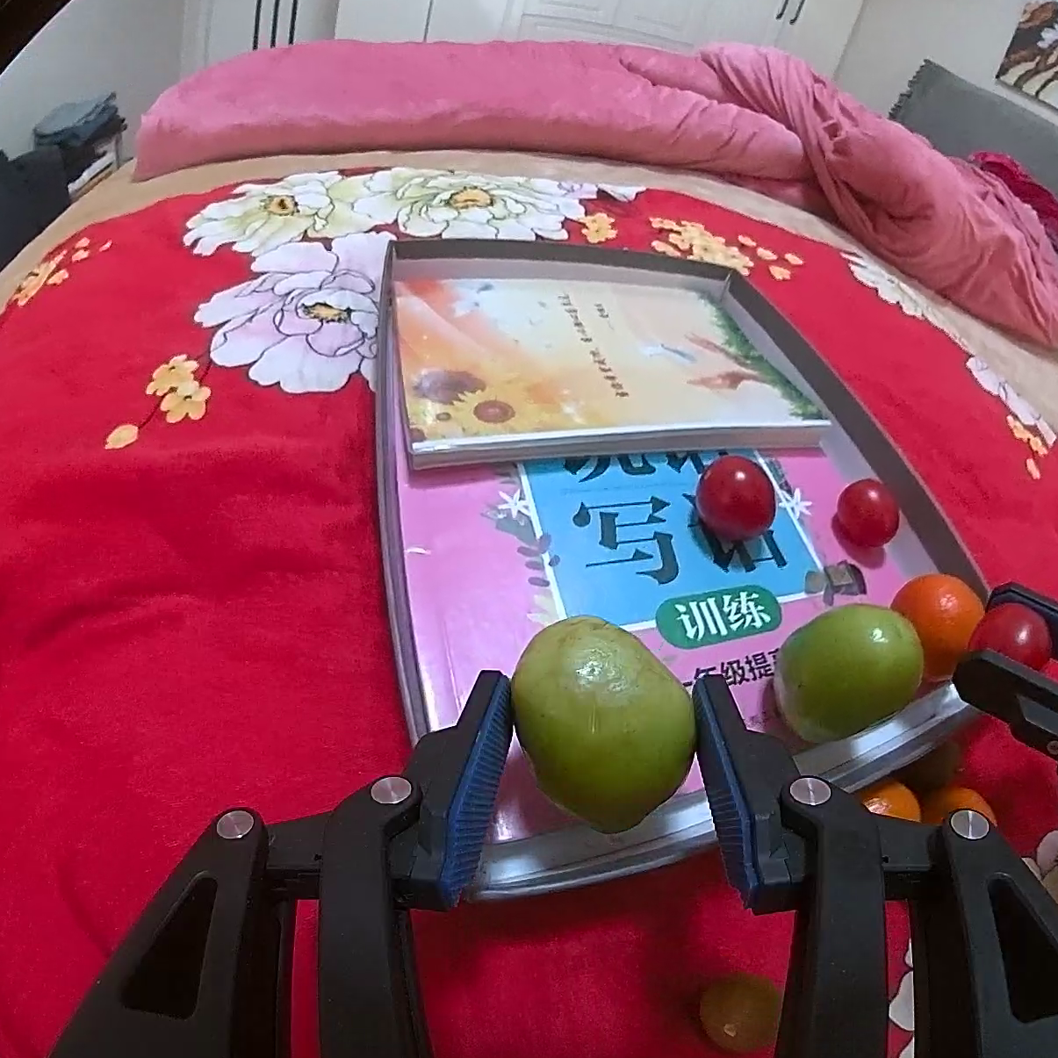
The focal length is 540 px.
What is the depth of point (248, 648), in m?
0.139
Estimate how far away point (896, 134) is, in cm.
45.2
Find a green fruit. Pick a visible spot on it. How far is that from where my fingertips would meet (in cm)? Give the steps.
Where the fingertips would meet: at (606, 688), depth ≈ 13.1 cm
Green fruit: at (603, 722), depth ≈ 9.9 cm
Forward = object depth − fingertip depth = 9.9 − 13.1 = -3.2 cm
Right of the fingertips ≈ 0.0 cm
Down from the fingertips ≈ -0.2 cm
Total distance = √(forward² + right² + down²) = √((-3.2)² + 0.0² + (-0.2)²) = 3.2 cm
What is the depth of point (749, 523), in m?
0.195
